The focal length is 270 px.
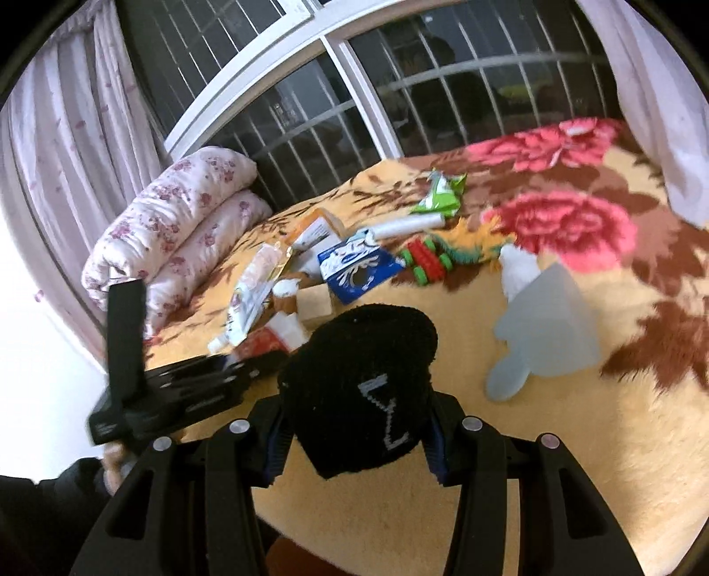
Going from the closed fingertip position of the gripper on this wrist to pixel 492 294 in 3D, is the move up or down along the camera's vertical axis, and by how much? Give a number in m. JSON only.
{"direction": "up", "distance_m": 0.048}

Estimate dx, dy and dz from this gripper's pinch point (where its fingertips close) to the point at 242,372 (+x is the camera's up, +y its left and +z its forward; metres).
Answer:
(-0.012, 0.086, 0.057)

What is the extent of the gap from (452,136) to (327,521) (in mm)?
813

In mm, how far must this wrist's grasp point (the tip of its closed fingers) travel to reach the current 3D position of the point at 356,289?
185

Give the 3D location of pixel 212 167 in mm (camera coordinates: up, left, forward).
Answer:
(401, 415, 627)

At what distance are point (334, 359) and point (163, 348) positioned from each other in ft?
1.510

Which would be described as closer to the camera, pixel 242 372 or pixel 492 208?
pixel 242 372

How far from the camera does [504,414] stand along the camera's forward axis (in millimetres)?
124

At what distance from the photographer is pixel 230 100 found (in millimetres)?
561

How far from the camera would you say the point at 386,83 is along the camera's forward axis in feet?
1.807

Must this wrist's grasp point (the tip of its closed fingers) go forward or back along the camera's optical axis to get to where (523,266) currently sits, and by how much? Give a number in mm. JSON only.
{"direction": "forward", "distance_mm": 62}

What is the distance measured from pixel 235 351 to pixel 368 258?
0.162 m

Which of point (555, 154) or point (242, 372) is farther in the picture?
point (555, 154)

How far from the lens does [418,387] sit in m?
0.082

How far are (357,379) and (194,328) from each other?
0.445 meters

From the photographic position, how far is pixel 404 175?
55.1 centimetres

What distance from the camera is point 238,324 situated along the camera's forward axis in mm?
309

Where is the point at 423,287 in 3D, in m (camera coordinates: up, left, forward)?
(0.020, -0.069, 0.277)

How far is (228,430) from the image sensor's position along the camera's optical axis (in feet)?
0.239

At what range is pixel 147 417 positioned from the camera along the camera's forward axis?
0.118 meters

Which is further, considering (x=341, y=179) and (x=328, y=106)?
(x=341, y=179)

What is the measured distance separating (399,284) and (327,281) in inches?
3.13

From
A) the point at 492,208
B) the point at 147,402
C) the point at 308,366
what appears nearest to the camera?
the point at 308,366

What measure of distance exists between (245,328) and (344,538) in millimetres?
254

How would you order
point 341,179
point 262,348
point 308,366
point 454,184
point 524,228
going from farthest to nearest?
point 341,179, point 454,184, point 524,228, point 262,348, point 308,366

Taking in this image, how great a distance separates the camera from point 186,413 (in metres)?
0.135

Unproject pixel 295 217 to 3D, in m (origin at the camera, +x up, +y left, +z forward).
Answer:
(0.227, 0.155, 0.654)
